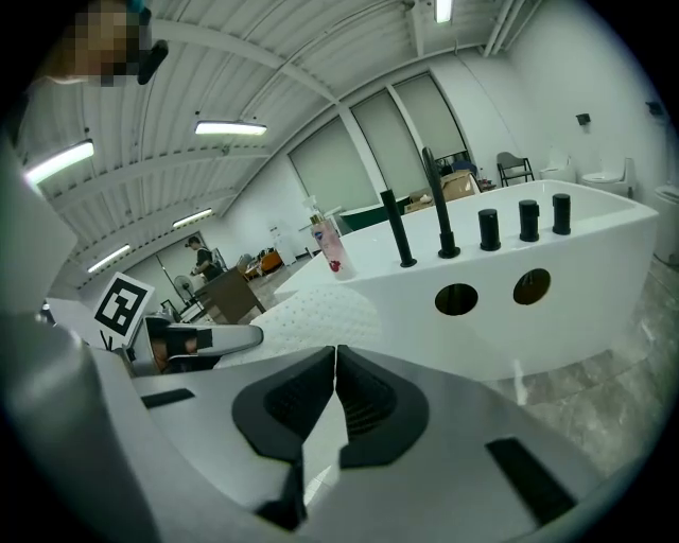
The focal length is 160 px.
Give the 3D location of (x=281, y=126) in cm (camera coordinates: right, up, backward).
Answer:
(-118.8, 295.4, -257.7)

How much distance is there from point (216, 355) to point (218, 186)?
5.240m

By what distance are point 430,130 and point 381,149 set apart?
3.158 feet

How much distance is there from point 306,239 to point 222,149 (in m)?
2.440

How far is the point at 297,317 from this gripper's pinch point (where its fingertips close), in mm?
125

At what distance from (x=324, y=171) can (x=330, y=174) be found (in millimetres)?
174

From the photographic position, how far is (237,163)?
3.093 meters

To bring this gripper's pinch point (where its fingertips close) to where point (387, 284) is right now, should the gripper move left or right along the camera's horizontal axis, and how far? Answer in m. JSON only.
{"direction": "right", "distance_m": 0.138}

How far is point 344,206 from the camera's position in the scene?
347.4 cm

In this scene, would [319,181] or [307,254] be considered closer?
[319,181]

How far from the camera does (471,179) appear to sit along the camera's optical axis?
3.857 ft

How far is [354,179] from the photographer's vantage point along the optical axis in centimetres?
309.0

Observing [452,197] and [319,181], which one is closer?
[452,197]

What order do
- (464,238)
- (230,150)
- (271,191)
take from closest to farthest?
(464,238)
(230,150)
(271,191)

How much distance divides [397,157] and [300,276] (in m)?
3.085

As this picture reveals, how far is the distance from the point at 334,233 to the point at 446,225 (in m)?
0.285

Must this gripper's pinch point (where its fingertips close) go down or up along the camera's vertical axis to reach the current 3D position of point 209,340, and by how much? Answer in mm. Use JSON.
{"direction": "down", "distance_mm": 21}

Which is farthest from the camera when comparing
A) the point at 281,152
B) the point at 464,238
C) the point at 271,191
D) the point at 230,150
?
the point at 271,191

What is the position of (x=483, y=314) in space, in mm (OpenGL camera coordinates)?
(382, -121, -332)

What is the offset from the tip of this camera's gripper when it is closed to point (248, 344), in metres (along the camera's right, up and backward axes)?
(-0.096, -0.033, -0.053)

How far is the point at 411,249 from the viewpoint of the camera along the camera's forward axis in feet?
1.544

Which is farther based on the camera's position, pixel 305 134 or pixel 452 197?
pixel 305 134

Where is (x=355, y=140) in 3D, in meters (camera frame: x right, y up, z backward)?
(0.328, 2.482, -2.607)

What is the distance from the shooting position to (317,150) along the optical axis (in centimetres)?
304.2

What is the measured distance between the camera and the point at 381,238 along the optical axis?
73.6 centimetres

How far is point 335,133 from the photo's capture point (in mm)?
2715

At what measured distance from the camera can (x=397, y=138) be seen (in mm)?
2379
